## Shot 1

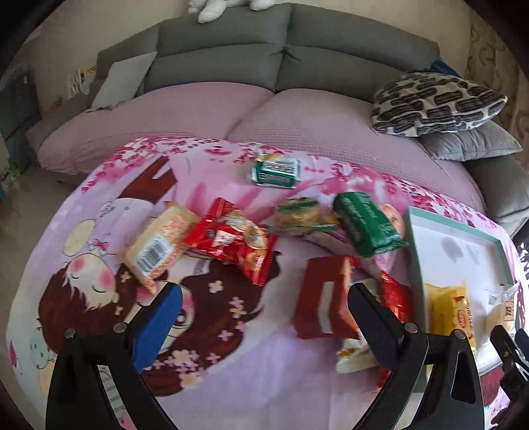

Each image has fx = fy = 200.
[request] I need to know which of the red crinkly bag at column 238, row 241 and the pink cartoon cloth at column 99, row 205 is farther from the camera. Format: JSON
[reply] {"result": "pink cartoon cloth"}
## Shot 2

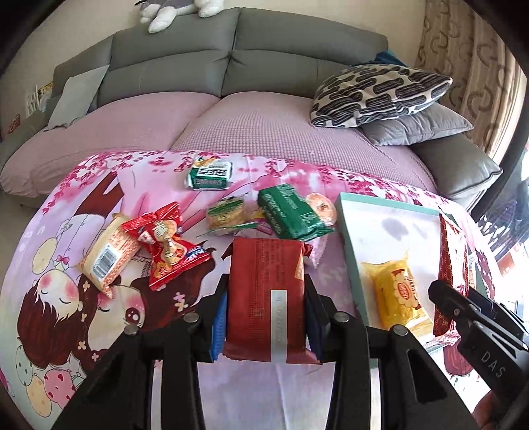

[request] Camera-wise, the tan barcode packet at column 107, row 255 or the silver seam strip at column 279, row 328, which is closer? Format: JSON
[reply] {"result": "silver seam strip"}
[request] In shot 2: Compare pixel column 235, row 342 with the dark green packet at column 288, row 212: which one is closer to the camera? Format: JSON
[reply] {"result": "pixel column 235, row 342"}
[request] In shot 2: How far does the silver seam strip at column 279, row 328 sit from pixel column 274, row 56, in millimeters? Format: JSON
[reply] {"result_mm": 992}
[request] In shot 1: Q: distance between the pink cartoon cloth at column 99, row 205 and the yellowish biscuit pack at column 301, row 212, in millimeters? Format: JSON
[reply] {"result_mm": 291}
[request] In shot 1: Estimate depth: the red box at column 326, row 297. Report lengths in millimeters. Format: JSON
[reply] {"result_mm": 148}
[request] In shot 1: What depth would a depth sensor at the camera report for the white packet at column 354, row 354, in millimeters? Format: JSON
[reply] {"result_mm": 137}
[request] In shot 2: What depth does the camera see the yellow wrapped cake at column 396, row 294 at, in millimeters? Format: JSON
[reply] {"result_mm": 160}
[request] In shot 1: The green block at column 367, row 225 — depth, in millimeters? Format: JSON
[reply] {"result_mm": 171}
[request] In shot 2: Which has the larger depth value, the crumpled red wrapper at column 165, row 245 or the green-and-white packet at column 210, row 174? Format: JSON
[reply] {"result": "green-and-white packet"}
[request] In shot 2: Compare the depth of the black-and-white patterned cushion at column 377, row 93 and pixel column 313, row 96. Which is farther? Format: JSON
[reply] {"result": "pixel column 313, row 96"}
